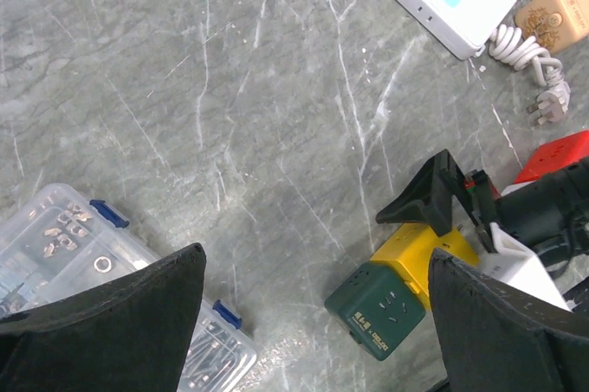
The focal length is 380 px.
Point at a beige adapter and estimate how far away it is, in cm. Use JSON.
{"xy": [558, 21], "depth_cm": 35.0}
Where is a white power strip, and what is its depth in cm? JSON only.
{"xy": [461, 21], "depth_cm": 34.7}
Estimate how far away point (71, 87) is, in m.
0.304
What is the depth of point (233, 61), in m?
0.332
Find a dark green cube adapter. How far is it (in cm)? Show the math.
Pixel: (374, 305)
Edge pixels: (348, 279), (405, 336)
Span in pixels = √((405 − 348)² + (336 − 279)²) = 81 px
Real span ≈ 6.6 cm
Depth = focal length × real span / span in pixels = 380 × 6.6 / 81 = 31.0 cm
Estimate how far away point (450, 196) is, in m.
0.255
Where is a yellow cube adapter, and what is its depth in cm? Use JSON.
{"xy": [404, 251], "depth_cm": 29.5}
